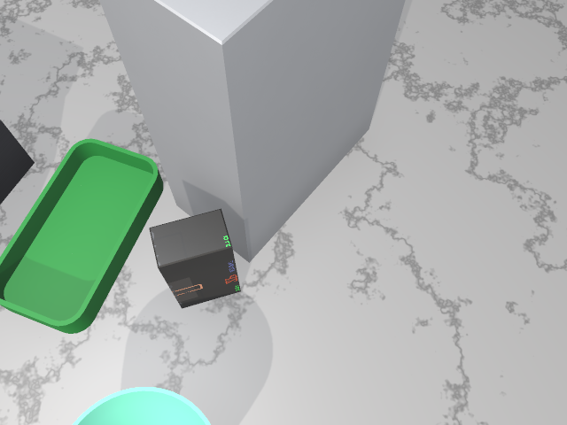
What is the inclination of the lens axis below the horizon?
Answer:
approximately 65 deg
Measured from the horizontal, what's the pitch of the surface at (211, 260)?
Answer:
approximately 90 deg
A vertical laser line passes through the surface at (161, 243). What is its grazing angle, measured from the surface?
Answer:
approximately 90 deg
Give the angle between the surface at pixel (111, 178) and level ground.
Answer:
approximately 0 deg
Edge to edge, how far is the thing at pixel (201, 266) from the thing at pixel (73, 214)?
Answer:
approximately 38 mm
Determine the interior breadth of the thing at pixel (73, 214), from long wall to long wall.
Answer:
approximately 66 mm
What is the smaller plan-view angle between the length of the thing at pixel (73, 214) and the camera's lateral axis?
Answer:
approximately 70 deg
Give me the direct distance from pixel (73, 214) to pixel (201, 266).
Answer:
approximately 144 mm
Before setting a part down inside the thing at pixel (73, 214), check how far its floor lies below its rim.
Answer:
approximately 19 mm
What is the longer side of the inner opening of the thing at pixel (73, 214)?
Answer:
approximately 131 mm
